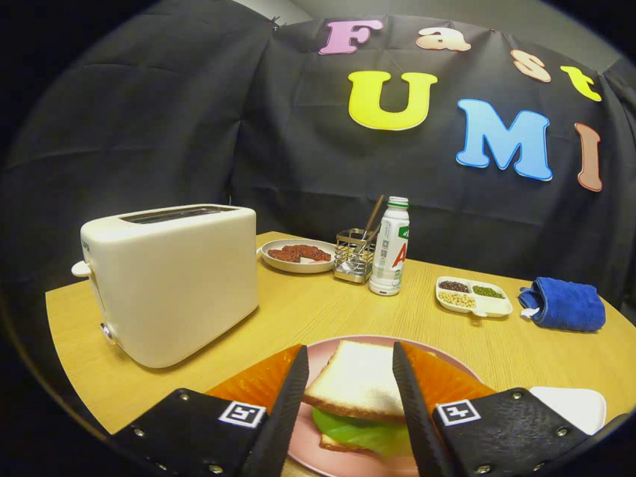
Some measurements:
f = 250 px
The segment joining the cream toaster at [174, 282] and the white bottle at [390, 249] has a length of 33.7 centimetres.
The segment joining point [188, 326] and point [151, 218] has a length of 14.2 centimetres.
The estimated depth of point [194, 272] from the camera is 23.0 centimetres.
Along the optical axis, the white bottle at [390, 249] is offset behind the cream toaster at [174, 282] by 20.7 centimetres.
